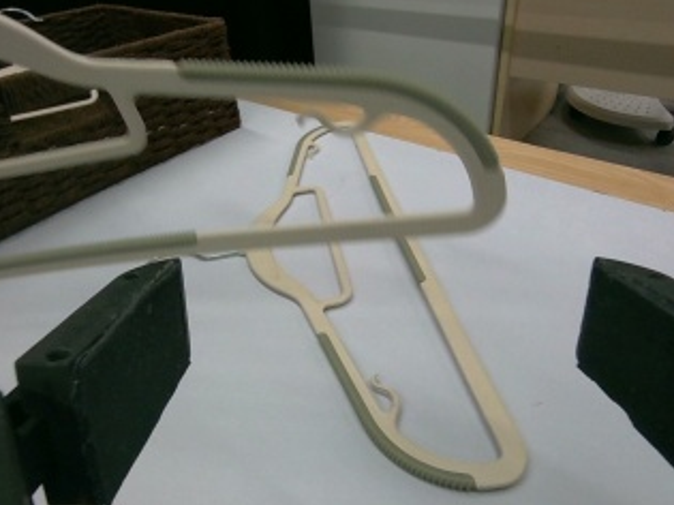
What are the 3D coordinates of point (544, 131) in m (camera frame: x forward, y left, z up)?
(1.781, -0.804, 0.468)

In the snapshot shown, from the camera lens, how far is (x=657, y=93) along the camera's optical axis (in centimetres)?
120.3

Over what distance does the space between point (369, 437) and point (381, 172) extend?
0.852ft

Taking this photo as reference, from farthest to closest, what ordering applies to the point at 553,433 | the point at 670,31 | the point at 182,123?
the point at 670,31 → the point at 182,123 → the point at 553,433

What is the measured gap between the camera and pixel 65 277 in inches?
14.11

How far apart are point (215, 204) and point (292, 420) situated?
0.238 metres

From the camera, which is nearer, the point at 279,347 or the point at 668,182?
the point at 279,347

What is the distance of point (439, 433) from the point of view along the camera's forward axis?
233 mm

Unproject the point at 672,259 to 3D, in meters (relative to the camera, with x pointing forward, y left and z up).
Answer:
(0.311, -0.229, -0.005)

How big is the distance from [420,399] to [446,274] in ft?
0.333

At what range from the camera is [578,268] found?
1.032 feet

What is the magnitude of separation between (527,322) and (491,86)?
1.342m

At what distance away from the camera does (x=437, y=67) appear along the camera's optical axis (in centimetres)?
150.3

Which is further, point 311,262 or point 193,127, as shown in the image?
point 193,127

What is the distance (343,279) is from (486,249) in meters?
0.108

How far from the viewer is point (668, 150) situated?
62.45 inches

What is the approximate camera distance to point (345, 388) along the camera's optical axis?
256 millimetres

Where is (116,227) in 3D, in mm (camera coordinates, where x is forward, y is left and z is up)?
(406, 192, 21)

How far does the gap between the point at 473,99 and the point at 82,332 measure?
1.595 metres

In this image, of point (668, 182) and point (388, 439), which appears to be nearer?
point (388, 439)

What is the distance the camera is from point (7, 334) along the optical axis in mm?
315

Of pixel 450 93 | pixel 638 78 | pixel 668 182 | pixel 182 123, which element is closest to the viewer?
pixel 668 182

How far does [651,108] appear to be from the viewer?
5.251 ft
